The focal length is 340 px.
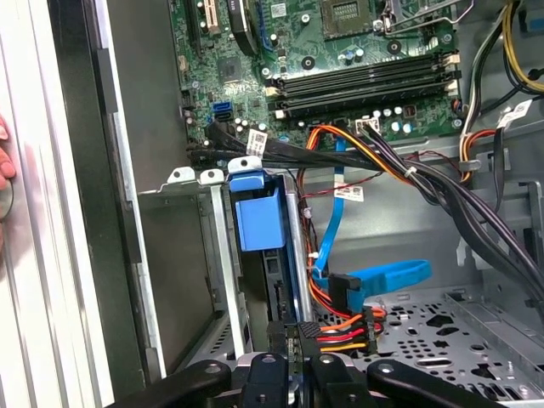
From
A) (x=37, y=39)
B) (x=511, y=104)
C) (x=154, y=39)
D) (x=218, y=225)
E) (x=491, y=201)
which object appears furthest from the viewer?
(x=37, y=39)

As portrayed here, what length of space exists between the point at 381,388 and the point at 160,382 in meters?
0.065

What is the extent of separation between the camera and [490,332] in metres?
0.223

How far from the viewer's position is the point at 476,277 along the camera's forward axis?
311 millimetres

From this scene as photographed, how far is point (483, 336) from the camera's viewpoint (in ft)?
0.762

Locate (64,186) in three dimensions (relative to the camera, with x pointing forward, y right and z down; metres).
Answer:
(0.363, -0.223, -0.023)

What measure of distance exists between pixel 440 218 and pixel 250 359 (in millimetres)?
262

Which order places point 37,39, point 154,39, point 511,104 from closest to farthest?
1. point 154,39
2. point 511,104
3. point 37,39

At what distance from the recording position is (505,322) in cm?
24.5

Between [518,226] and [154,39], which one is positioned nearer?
[154,39]

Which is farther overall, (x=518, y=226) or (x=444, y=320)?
(x=518, y=226)

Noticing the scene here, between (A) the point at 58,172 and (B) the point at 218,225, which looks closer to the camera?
(B) the point at 218,225

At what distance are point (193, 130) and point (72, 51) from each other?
0.514 ft

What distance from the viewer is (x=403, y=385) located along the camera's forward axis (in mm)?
96

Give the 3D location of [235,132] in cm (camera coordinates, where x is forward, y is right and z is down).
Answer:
(31.0, -3.2, -6.9)

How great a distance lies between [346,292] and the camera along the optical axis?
188mm

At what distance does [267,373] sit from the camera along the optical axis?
10.2 cm

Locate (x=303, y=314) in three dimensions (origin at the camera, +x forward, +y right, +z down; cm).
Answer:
(18.4, 1.8, 5.8)

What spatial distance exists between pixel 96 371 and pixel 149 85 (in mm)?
316

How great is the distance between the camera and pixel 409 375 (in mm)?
100

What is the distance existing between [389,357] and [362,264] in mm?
109

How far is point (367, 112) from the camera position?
295 millimetres

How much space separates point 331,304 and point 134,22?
0.754ft
